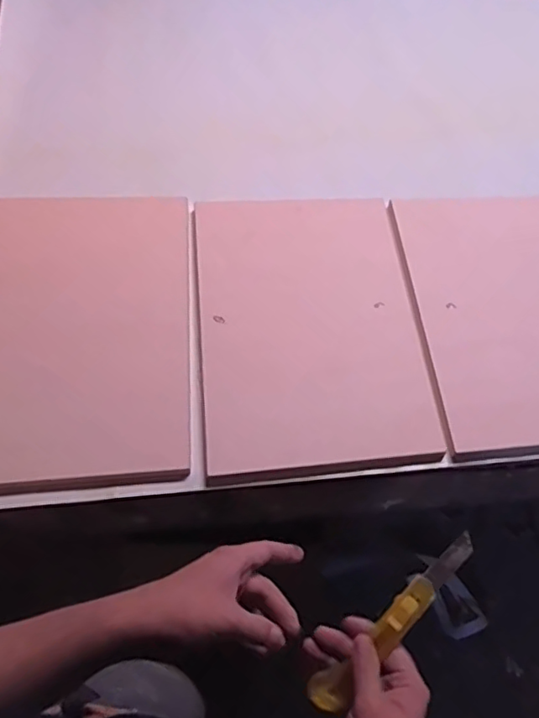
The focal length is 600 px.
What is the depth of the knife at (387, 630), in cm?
52.9
